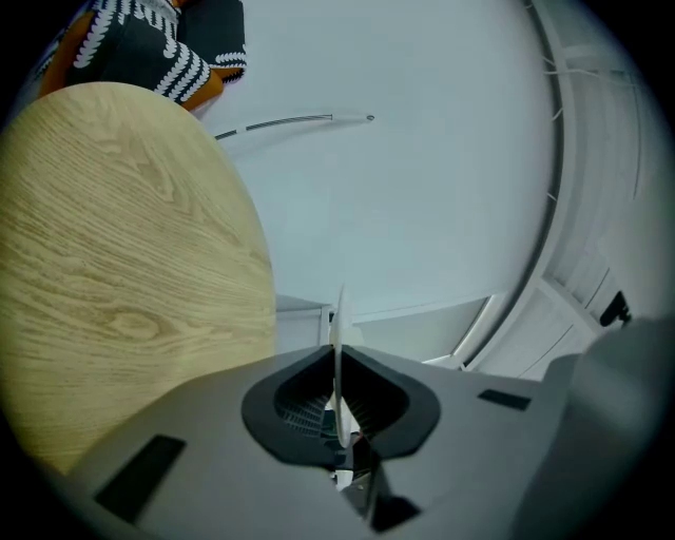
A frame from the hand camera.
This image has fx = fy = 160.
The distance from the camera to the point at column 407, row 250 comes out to 83.8 centimeters.
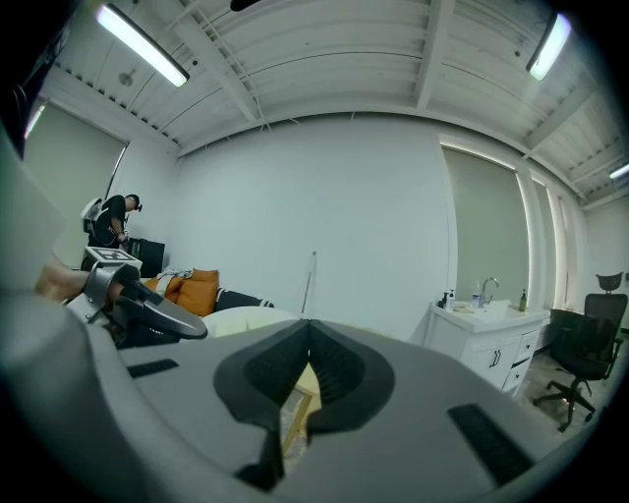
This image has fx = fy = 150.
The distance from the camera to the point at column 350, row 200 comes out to 120.1 centimeters.
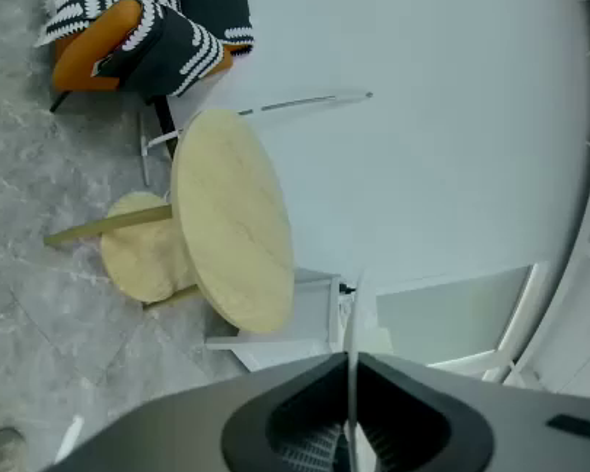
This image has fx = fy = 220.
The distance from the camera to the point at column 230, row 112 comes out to 52.3 centimeters.
